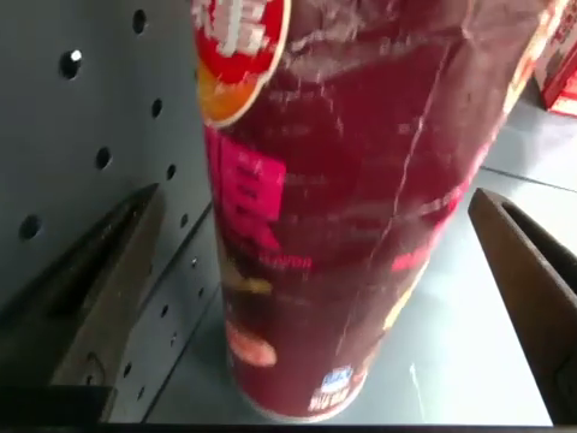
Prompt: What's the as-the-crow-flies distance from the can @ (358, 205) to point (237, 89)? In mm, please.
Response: ~31 mm

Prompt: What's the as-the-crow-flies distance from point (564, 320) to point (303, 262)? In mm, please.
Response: ~55 mm

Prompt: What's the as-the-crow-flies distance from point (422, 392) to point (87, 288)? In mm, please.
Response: ~134 mm

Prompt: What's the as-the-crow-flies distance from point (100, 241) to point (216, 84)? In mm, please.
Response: ~50 mm

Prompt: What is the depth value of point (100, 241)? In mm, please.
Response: ~94 mm

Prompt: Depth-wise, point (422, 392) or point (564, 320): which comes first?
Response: point (564, 320)

